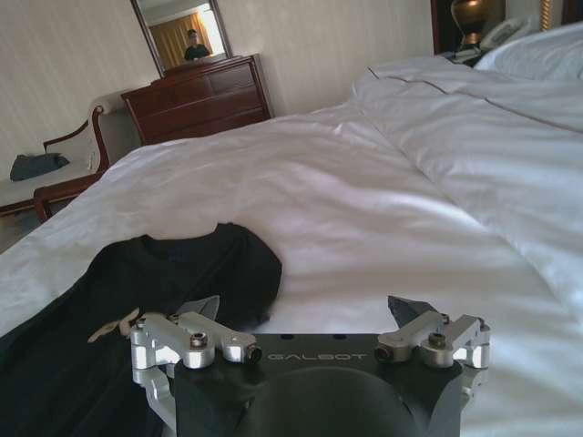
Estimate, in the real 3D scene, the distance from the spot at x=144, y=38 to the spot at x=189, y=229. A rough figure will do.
308cm.
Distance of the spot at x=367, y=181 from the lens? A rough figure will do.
70cm.
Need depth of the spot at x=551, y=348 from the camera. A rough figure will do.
30cm.
